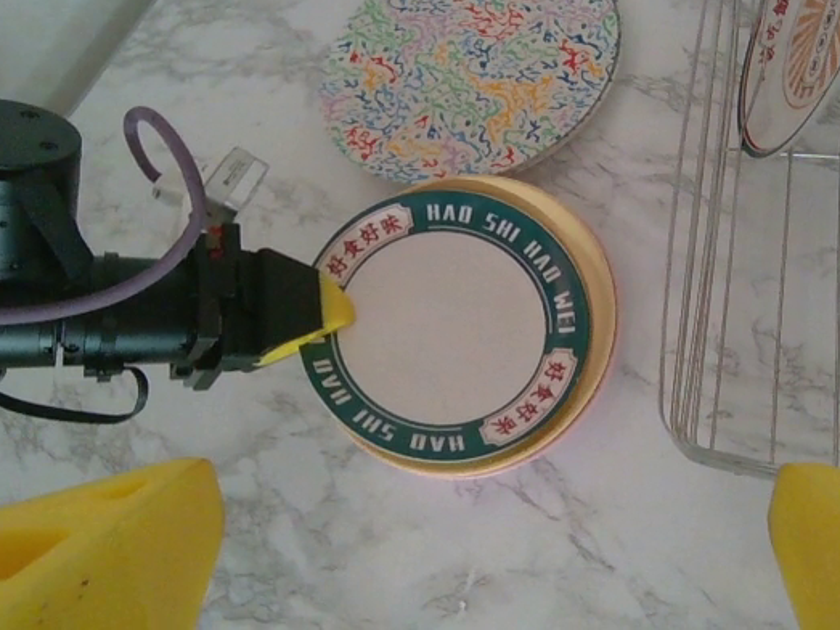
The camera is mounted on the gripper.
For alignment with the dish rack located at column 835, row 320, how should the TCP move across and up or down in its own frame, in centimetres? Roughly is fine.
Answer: right by 20 cm; down by 12 cm
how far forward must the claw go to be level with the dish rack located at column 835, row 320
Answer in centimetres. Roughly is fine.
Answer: 25 cm
